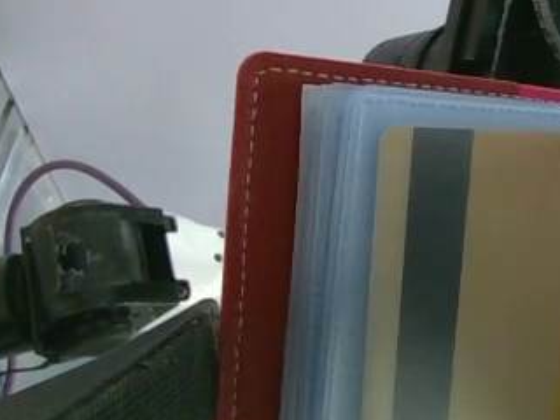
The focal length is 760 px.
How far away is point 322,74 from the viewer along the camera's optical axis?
0.134 metres

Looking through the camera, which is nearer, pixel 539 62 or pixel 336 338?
pixel 336 338

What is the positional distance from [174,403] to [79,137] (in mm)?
726

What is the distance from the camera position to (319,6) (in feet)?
2.430

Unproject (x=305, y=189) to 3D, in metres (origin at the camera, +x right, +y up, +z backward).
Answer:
(0.005, 0.003, -0.134)

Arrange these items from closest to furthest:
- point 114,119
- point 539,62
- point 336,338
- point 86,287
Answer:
point 336,338, point 539,62, point 86,287, point 114,119

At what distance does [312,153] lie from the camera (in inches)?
5.18

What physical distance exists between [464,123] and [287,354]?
2.07 inches

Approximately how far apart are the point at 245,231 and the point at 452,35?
0.564 ft

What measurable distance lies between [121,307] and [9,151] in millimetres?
329

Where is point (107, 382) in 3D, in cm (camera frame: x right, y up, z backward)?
(-2.1, -2.2, -10.3)

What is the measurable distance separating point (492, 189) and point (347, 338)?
39mm

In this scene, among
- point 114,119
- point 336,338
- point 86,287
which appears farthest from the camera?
point 114,119

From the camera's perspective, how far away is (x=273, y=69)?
0.435 ft

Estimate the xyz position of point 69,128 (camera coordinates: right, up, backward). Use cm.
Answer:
(-20.0, 8.0, -80.8)

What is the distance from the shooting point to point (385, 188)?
13.1 centimetres

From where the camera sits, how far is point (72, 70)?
772mm

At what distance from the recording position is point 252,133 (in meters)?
0.134

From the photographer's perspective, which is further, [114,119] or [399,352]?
[114,119]

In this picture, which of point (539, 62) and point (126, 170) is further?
point (126, 170)

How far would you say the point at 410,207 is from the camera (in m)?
0.133

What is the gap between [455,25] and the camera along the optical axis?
0.277m
